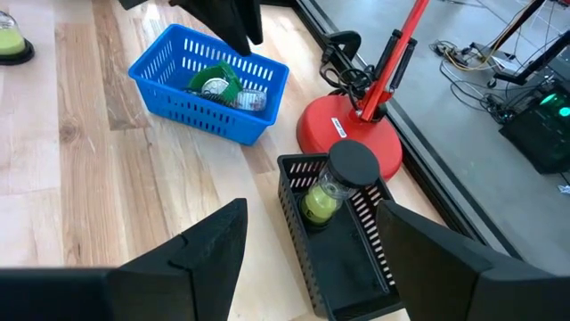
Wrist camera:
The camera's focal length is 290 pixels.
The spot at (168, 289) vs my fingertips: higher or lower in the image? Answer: lower
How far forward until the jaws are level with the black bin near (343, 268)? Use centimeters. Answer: 13.9
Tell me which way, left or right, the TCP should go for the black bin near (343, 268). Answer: right
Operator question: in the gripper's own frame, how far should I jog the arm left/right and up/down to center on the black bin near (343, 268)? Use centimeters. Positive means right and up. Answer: 4.7, -14.6
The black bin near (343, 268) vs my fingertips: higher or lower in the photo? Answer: lower
